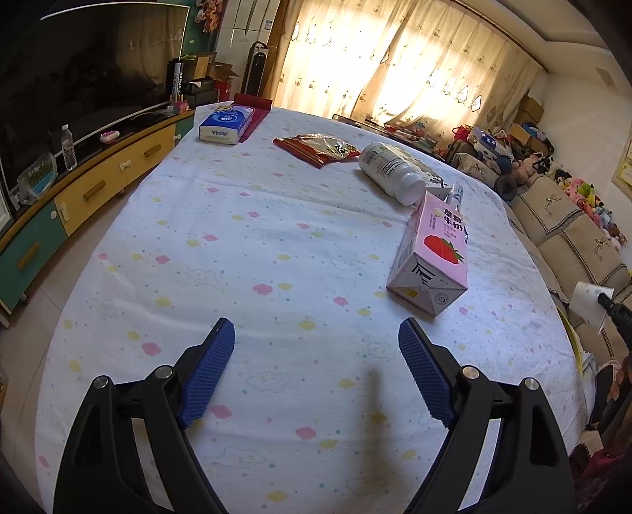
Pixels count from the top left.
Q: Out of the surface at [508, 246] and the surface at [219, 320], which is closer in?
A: the surface at [219, 320]
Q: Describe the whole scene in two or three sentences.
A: A living room is seen from above a table covered with a white patterned cloth, with a few packages and a bottle towards its far side. A large TV stands on a yellow and green cabinet to the left, and a beige sofa with stuffed toys along its back is on the right. Sunlight comes through pale curtains at the back, and two open gripper jaws reach in from the bottom.
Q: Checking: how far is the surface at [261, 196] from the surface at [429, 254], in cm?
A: roughly 14.6 centimeters
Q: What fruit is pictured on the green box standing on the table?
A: A strawberry, but the box is pink.
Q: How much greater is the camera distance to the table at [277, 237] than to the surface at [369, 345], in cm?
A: roughly 4.1 centimeters
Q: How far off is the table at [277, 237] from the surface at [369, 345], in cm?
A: roughly 10.0 centimeters
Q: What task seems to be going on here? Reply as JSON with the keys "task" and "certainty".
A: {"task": "handling or tidying items on a cloth-covered table", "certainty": "low"}
